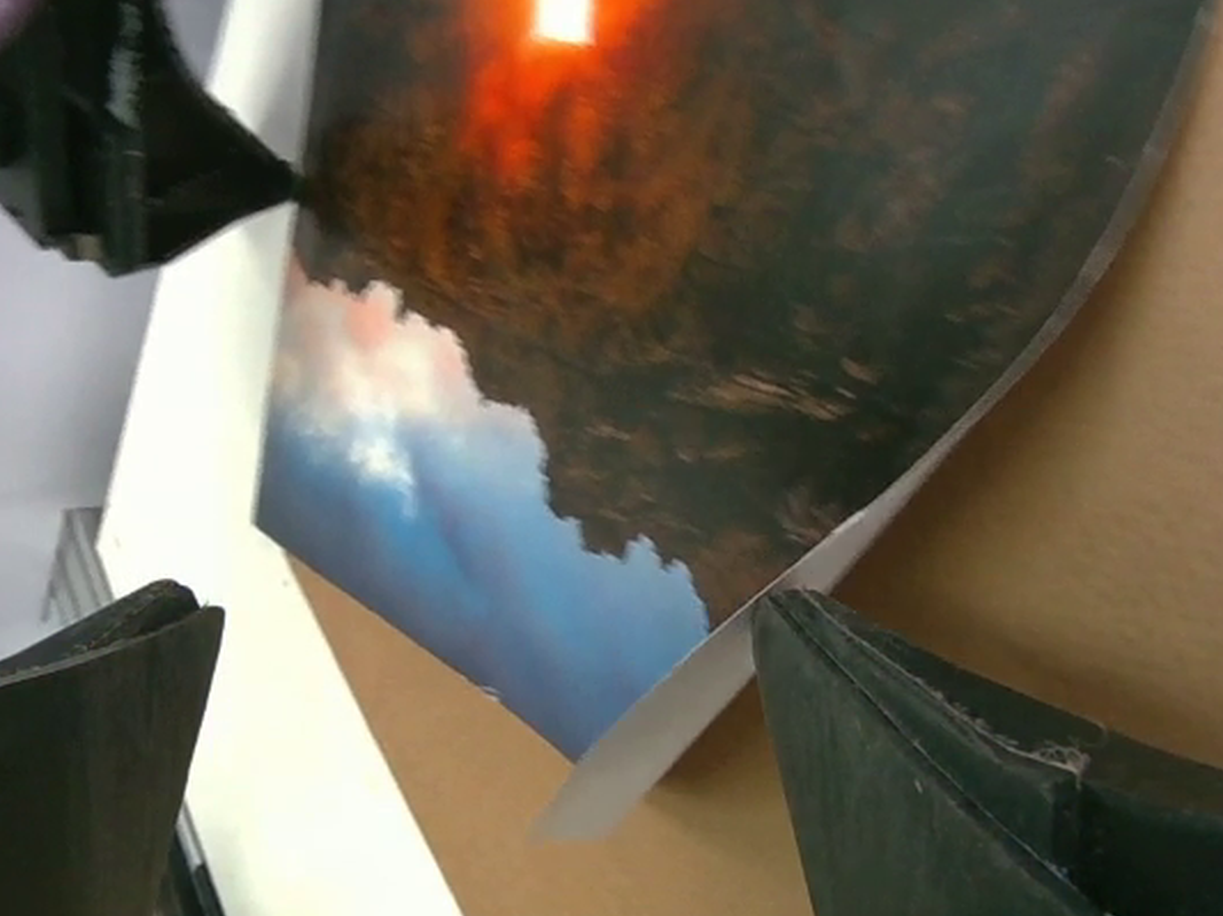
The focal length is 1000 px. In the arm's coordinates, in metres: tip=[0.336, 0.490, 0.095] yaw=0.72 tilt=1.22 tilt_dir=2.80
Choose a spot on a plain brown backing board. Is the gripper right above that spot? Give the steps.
Plain brown backing board: at (1178, 552)
Where the gripper would land: (789, 595)
Error right in the image ≈ 0.068 m
Error up in the image ≈ 0.008 m
Image right, in the arm's axes = (cos(yaw), sin(yaw)) = (cos(0.72), sin(0.72)) = (0.752, 0.659)
Image up, in the arm's axes = (-sin(yaw), cos(yaw)) = (-0.659, 0.752)
Move = error right · image right + error up · image up = 0.068 · (0.752, 0.659) + 0.008 · (-0.659, 0.752) = (0.046, 0.051) m
Goal = tip + move = (0.336, 0.490) + (0.046, 0.051) = (0.382, 0.541) m
Distance to move = √(0.046² + 0.051²) = 0.069 m
Lined up (within 0.02 m)? 0.069 ≥ 0.02, so no
